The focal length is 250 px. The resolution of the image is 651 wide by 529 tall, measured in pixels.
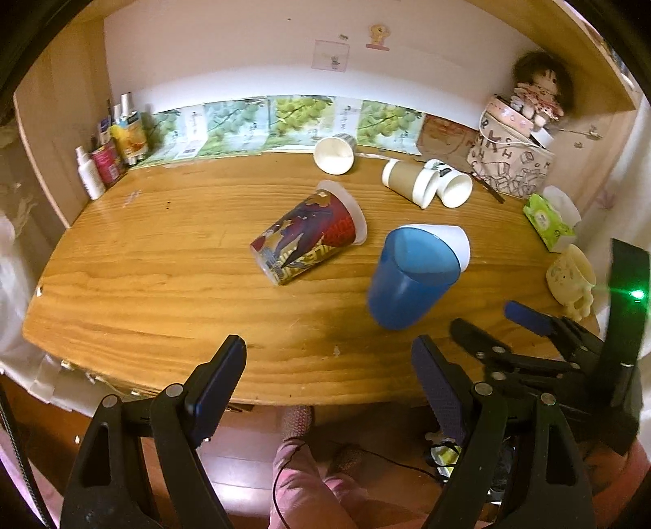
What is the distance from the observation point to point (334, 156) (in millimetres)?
407

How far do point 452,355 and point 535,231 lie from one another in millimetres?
421

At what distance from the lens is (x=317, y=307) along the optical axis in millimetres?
273

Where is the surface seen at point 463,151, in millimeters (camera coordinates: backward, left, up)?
(-549, -372, 326)

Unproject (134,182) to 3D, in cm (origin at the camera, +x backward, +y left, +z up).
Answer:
(-39.2, 40.8, 19.0)

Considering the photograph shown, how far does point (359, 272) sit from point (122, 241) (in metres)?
0.37

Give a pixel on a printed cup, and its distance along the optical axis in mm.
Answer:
(309, 240), 251 mm

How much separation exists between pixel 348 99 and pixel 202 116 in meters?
0.34

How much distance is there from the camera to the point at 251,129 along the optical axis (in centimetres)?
49.9

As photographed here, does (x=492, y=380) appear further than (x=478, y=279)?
No

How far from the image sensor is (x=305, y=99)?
45.1cm

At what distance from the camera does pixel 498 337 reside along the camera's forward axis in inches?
10.43

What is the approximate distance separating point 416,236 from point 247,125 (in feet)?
1.61

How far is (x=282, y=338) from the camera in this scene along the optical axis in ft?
0.81

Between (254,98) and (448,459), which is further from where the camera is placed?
(448,459)

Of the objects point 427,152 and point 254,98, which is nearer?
point 254,98

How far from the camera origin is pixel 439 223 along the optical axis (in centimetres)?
38.0

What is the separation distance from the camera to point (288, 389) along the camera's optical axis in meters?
0.22
